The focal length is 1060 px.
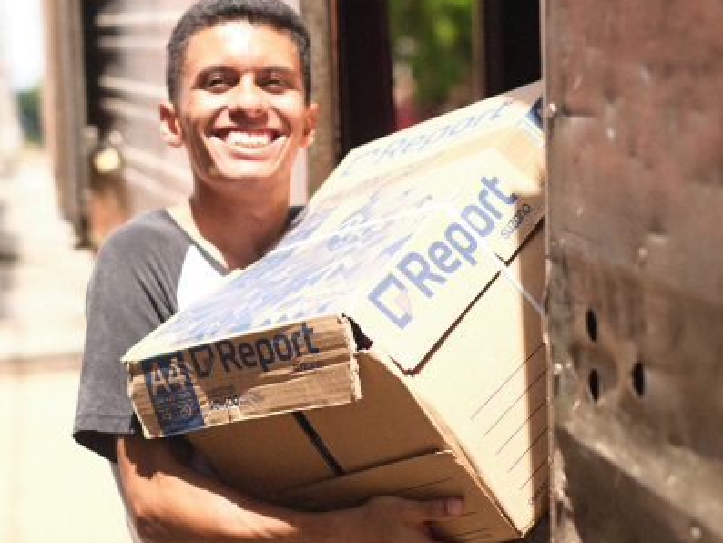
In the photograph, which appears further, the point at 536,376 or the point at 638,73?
the point at 536,376

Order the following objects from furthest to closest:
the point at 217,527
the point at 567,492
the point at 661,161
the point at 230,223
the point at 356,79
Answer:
the point at 356,79, the point at 230,223, the point at 217,527, the point at 567,492, the point at 661,161

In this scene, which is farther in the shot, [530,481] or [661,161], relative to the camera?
[530,481]

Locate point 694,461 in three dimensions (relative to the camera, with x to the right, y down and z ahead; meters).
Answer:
(0.31, 0.18, 0.98)

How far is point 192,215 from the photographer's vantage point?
176 cm

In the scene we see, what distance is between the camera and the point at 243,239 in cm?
176

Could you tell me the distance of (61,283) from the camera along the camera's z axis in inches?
384

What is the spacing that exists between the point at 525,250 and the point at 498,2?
2218mm

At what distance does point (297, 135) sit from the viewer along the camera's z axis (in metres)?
1.76

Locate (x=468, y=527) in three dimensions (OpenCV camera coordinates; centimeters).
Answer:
(14, 33, 137)

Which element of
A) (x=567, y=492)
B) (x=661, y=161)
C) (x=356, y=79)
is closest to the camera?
(x=661, y=161)

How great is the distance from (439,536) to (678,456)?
1.58 ft

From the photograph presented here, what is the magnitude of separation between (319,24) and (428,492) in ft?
5.09

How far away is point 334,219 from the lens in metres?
1.59

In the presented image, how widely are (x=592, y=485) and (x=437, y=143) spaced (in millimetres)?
627

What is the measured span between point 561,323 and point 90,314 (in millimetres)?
721

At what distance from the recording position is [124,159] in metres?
7.32

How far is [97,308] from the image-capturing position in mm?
1557

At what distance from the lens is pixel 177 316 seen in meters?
1.43

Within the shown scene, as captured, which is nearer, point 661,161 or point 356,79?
point 661,161

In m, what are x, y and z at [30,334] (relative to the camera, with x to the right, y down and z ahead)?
(-2.18, 0.41, 6.96)

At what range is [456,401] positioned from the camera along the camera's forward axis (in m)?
1.25

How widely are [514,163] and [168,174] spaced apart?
4.45 metres
